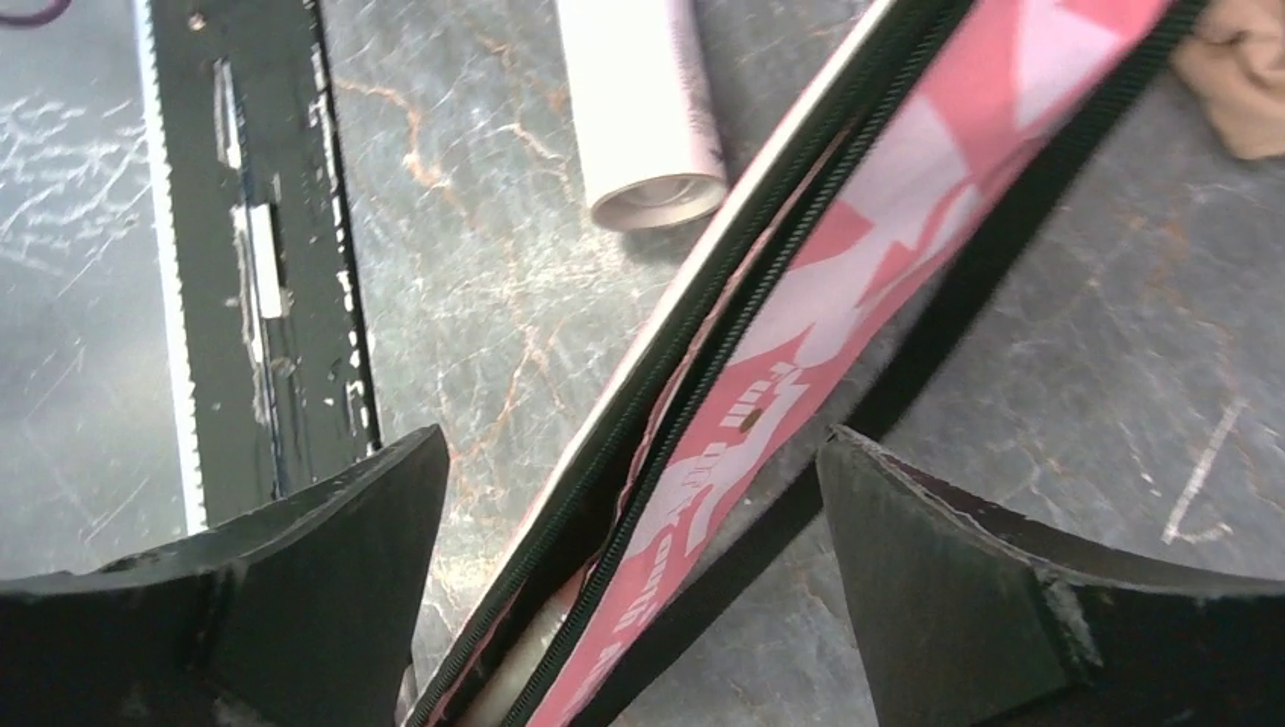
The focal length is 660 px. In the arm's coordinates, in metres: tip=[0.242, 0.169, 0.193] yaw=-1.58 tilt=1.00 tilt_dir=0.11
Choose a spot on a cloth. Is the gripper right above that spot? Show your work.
Cloth: at (1229, 61)
Where the gripper would land: (632, 439)
Offset right in the image ≈ 0.229 m
Offset up in the image ≈ 0.159 m
Image right, in the arm's axes = (cos(yaw), sin(yaw)) = (cos(-1.58), sin(-1.58)) = (-0.009, -1.000)
Image up, in the arm's axes = (-sin(yaw), cos(yaw)) = (1.000, -0.009)
Move = offset right × image right + offset up × image up = 0.229 × (-0.009, -1.000) + 0.159 × (1.000, -0.009) = (0.157, -0.230) m
Target = tip + move = (0.242, 0.169) + (0.157, -0.230) = (0.399, -0.061) m
Length of the move = √(0.157² + (-0.230)²) = 0.278 m
Lined up (within 0.02 m)? 0.278 ≥ 0.02, so no
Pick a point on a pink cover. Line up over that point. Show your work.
Pink cover: at (1032, 49)
Where the gripper would land: (632, 439)
Offset right in the image ≈ 0.092 m
Offset up in the image ≈ 0.090 m
Image right, in the arm's axes = (cos(yaw), sin(yaw)) = (cos(-1.58), sin(-1.58)) = (-0.009, -1.000)
Image up, in the arm's axes = (-sin(yaw), cos(yaw)) = (1.000, -0.009)
Move = offset right × image right + offset up × image up = 0.092 × (-0.009, -1.000) + 0.090 × (1.000, -0.009) = (0.089, -0.093) m
Target = tip + move = (0.242, 0.169) + (0.089, -0.093) = (0.331, 0.076) m
Length of the move = √(0.089² + (-0.093)²) = 0.129 m
Lined up before moving (within 0.02 m)? 0.129 ≥ 0.02, so no
